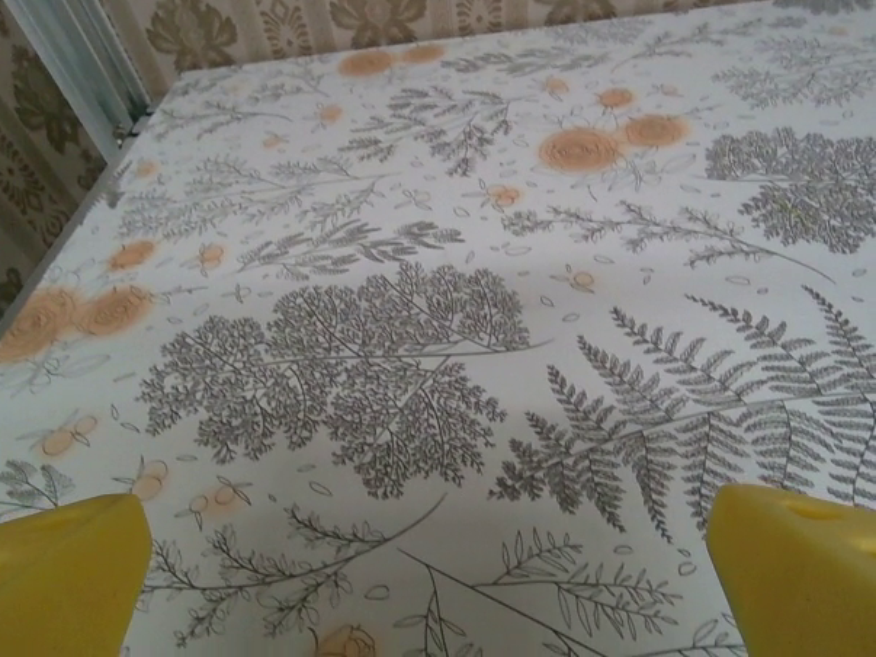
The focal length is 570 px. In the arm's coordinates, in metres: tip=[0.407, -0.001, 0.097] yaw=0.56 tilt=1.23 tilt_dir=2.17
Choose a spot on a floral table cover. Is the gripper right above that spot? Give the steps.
Floral table cover: pixel (426, 330)
Where the gripper would land: (466, 647)
Gap right in the picture ≈ -0.008 m
Gap up in the picture ≈ 0.112 m
Picture right, in the arm's axes = (cos(yaw), sin(yaw)) = (cos(0.56), sin(0.56)) = (0.847, 0.531)
Picture up, in the arm's axes = (-sin(yaw), cos(yaw)) = (-0.531, 0.847)
Move = gap right × picture right + gap up × picture up = -0.008 × (0.847, 0.531) + 0.112 × (-0.531, 0.847) = (-0.066, 0.091) m
Goal = tip + move = (0.407, -0.001) + (-0.066, 0.091) = (0.341, 0.090) m
Length of the move = √((-0.066)² + 0.091²) = 0.112 m
Lined up (within 0.02 m)? 0.112 ≥ 0.02, so no
